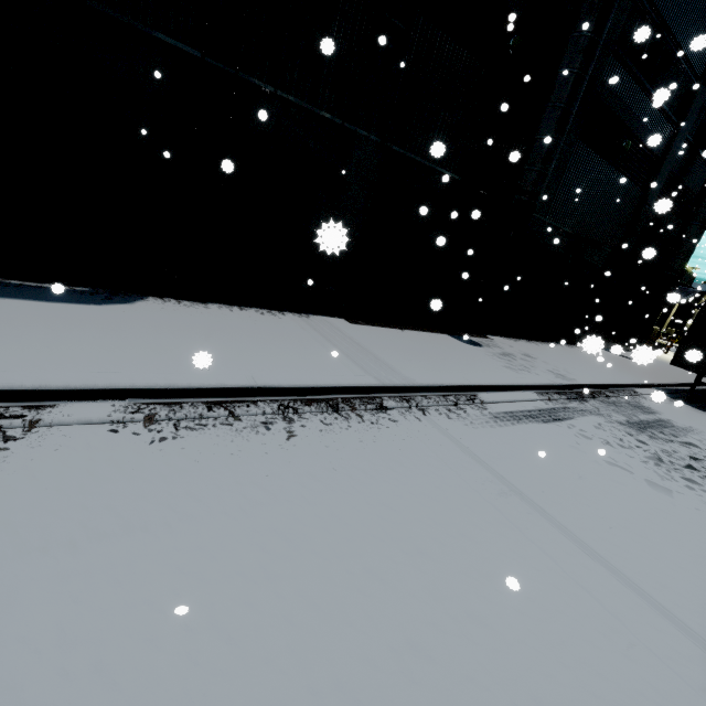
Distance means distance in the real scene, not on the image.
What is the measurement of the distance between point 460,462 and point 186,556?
3.78 metres

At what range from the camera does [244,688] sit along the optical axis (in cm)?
213

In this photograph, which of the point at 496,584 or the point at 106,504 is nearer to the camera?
the point at 106,504

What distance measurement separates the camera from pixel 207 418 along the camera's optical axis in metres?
4.62

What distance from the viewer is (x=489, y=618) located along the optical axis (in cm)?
298

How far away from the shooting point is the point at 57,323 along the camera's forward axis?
5.49 m

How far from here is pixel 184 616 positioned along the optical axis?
241 centimetres

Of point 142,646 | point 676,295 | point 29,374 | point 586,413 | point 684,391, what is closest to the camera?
point 142,646

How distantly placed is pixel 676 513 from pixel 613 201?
51.4ft

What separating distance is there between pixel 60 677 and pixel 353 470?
2928 millimetres

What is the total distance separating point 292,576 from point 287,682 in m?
0.71

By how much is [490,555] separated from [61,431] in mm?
4657

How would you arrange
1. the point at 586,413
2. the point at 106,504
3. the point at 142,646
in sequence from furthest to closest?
the point at 586,413 > the point at 106,504 > the point at 142,646

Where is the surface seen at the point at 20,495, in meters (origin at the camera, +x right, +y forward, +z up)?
(-2.75, 2.91, -1.18)

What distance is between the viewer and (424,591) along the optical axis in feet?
10.0

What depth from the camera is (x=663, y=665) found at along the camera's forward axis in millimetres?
2988

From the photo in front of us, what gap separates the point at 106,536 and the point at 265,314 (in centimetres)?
666

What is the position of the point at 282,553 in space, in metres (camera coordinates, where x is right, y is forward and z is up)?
(-0.61, 3.05, -1.73)

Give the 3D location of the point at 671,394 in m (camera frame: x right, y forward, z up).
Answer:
(13.11, 14.54, -1.70)

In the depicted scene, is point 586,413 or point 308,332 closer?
point 308,332

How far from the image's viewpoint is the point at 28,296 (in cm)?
621

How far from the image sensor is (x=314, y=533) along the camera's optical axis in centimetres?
334
